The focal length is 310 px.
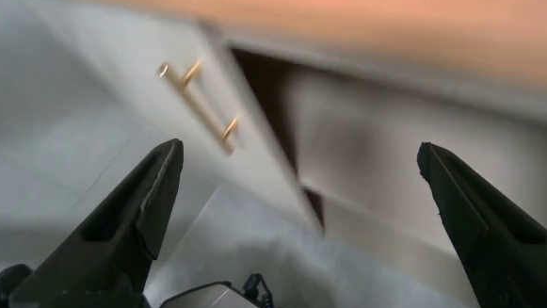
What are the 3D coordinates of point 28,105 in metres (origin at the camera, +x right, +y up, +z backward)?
(-0.414, 0.081, -0.531)

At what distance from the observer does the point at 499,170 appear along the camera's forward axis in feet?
1.405

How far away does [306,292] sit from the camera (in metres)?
0.807

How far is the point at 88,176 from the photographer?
0.668m

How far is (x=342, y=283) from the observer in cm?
78.9

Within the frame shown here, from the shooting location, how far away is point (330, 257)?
0.832 meters

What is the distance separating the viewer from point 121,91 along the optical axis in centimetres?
58.8

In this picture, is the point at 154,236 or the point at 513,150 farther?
the point at 513,150

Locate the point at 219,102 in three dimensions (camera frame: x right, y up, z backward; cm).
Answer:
(-5.8, 5.7, -34.0)

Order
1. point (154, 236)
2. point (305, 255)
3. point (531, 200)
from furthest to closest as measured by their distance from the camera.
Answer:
point (305, 255), point (531, 200), point (154, 236)

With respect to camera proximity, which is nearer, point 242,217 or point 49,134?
point 49,134

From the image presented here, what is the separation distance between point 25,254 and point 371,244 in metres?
0.721

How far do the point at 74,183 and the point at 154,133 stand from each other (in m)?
0.194

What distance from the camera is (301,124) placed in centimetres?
56.8

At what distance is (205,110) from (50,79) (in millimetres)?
353

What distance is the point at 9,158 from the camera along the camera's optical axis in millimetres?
542

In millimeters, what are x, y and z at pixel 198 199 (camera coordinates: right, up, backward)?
(-239, -144, -991)

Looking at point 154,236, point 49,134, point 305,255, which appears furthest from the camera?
point 305,255

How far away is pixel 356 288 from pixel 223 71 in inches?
27.28

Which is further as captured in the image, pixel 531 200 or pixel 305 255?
pixel 305 255

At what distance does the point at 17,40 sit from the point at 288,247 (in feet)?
2.416

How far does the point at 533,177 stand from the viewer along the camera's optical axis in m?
0.409

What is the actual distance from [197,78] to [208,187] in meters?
0.733
